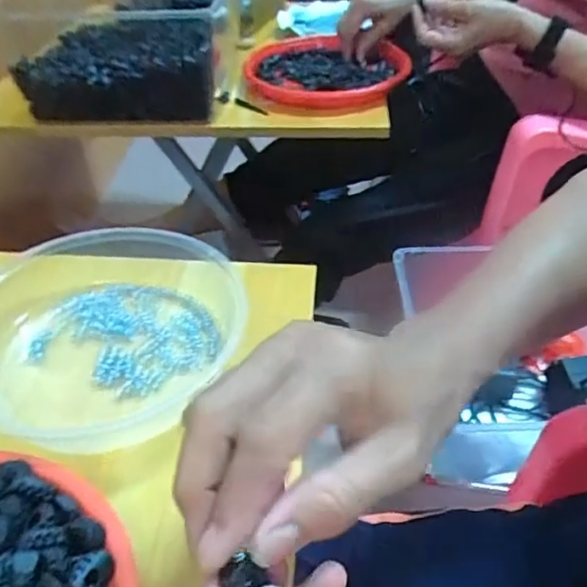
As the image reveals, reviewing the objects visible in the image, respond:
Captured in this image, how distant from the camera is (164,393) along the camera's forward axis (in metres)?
0.369

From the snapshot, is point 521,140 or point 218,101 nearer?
point 521,140

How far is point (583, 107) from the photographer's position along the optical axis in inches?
27.91

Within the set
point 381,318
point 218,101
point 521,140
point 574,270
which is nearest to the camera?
point 574,270

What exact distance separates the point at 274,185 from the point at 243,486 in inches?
44.46

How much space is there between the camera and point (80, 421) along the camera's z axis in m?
0.362

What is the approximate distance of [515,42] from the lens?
71.9 cm

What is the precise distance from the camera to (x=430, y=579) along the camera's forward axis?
0.400 meters

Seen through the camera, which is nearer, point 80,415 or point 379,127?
point 80,415

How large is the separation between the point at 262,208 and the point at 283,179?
10.7 cm

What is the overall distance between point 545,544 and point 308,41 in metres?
0.818

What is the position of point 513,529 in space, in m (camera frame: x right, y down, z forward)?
(0.161, 0.173, 0.418)

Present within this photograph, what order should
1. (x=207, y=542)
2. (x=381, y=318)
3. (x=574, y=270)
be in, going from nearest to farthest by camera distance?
(x=207, y=542) → (x=574, y=270) → (x=381, y=318)

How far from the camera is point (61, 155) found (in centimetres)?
121.3

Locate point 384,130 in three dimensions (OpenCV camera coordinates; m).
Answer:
(0.116, -0.209, 0.734)

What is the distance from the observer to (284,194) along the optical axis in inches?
50.92

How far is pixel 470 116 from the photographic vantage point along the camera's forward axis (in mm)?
854

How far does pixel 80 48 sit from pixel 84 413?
709 millimetres

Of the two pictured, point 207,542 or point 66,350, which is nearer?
point 207,542

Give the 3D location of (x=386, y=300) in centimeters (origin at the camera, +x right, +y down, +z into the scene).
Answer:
(15.0, 1.2, 92.3)

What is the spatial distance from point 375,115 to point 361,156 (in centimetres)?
43.9

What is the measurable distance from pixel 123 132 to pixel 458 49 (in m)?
0.455

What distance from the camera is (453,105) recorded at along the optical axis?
842 millimetres
